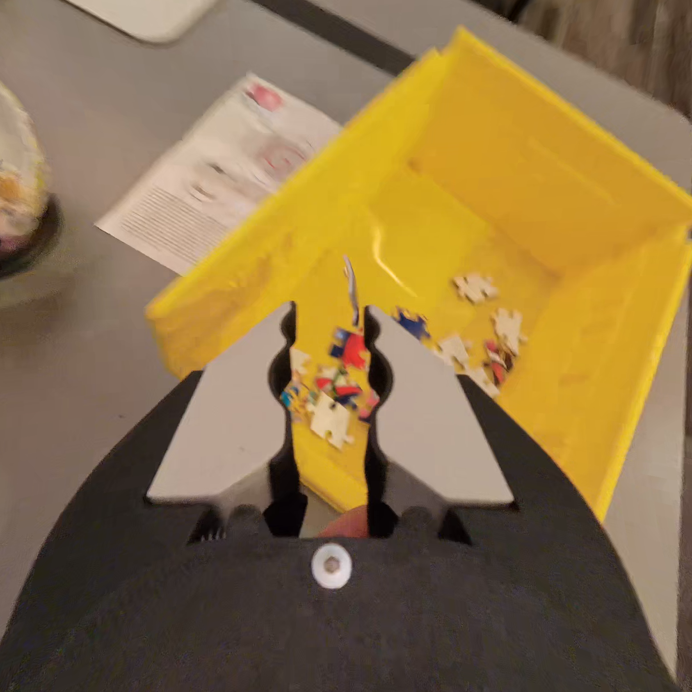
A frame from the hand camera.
the yellow bin at 491,184 camera distance	291 millimetres.
the point at 382,78 camera range	344 millimetres.
depth order the point at 593,316 vs the point at 307,207 - farther	The point at 593,316.
farther one between the point at 99,401 and the point at 566,90	The point at 566,90.
estimated 3D distance, the point at 99,401 to the yellow bin at 491,184	346 millimetres.
camera range to the point at 291,350	243 millimetres.
